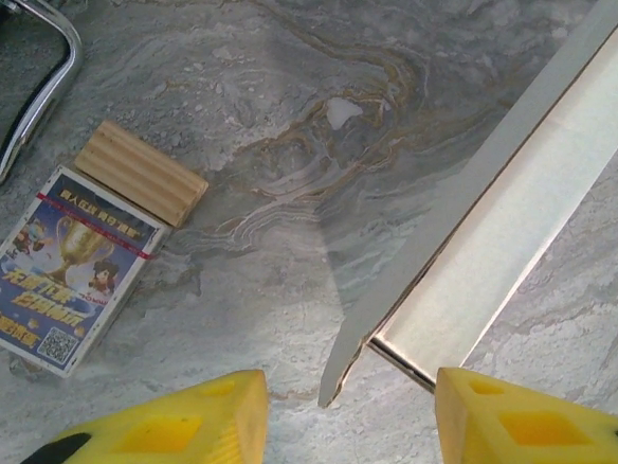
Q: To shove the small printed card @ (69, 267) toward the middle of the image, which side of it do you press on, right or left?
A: left
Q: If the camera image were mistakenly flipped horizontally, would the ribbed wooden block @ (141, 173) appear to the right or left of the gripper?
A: right
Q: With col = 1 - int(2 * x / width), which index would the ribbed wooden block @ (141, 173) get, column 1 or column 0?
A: column 1
